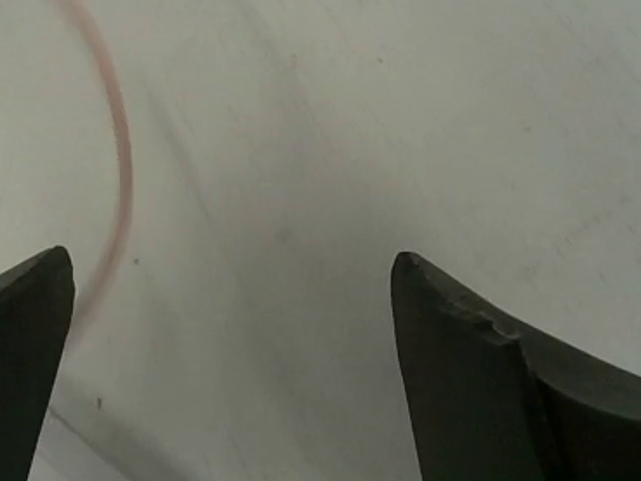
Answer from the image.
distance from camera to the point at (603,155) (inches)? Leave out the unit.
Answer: 8.5
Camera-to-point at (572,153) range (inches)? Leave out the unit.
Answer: 8.6
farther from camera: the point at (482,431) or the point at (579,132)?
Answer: point at (579,132)
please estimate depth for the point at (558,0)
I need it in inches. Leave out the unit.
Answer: 9.1
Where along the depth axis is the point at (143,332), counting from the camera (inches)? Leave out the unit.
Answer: 8.8
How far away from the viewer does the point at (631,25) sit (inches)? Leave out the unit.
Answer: 8.8
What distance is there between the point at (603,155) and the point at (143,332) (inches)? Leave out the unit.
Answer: 6.2
